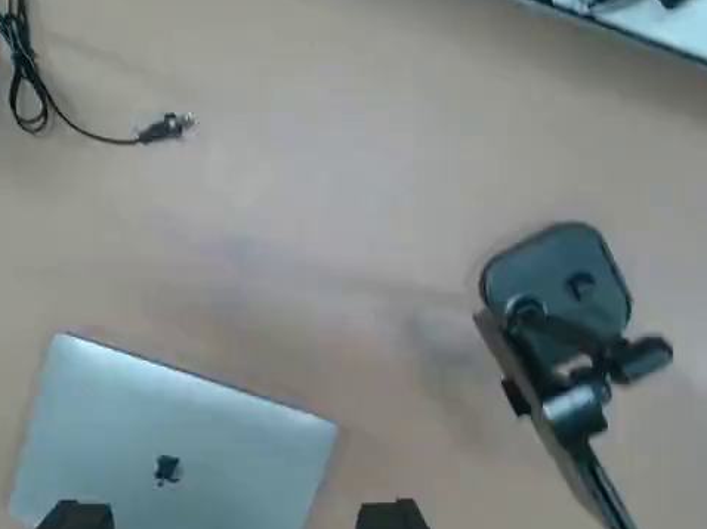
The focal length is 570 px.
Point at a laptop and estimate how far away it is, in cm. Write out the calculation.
Position in the image: (206, 469)
Edge pixels: (30, 423), (308, 513)
Apparent size = √((308 − 30)² + (513 − 423)²) = 292 px
Actual size ≈ 30.5 cm
Depth = focal length × actual size / apparent size = 570 × 30.5 / 292 = 59.5 cm
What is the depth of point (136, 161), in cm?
55.9
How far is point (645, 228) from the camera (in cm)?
55.1
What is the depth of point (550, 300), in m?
0.55
